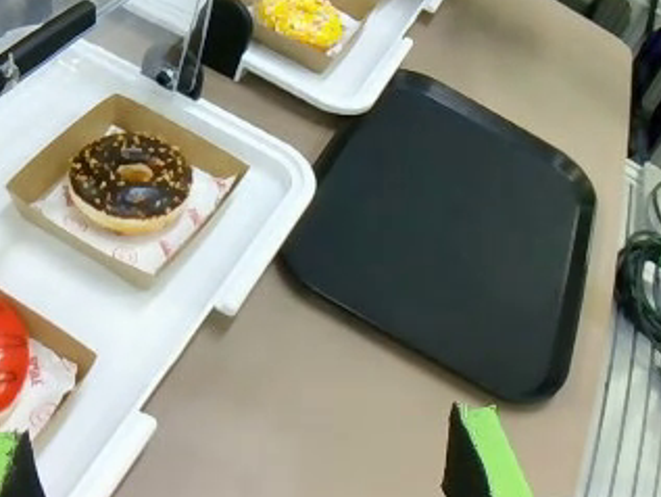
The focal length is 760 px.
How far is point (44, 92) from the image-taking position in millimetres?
610

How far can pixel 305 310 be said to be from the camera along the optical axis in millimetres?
565

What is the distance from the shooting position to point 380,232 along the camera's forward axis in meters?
0.645

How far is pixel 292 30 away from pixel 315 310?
319 mm

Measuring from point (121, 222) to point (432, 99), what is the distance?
40.1 cm

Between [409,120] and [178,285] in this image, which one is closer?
[178,285]

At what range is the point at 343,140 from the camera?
700 mm

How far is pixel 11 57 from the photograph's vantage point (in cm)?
32.3

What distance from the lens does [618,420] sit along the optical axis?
816 millimetres

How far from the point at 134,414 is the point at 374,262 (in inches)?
9.98

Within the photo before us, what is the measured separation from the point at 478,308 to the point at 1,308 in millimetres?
380

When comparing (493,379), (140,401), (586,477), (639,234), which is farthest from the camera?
(639,234)

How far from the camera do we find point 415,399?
54.9 centimetres

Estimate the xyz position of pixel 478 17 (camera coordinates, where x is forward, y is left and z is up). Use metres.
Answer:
(0.955, -0.202, 0.298)

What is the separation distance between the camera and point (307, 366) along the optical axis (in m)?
0.535

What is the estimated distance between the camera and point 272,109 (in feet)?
2.309

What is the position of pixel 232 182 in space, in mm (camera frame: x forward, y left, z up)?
(601, 78, 53)

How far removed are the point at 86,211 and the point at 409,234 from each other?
0.277 metres

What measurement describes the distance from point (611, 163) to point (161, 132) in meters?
0.525

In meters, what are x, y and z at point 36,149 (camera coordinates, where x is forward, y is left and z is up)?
(0.567, 0.233, 0.079)

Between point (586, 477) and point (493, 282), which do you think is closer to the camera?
point (493, 282)

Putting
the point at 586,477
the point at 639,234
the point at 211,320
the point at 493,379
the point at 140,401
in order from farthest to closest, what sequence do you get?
the point at 639,234 > the point at 586,477 > the point at 493,379 > the point at 211,320 > the point at 140,401
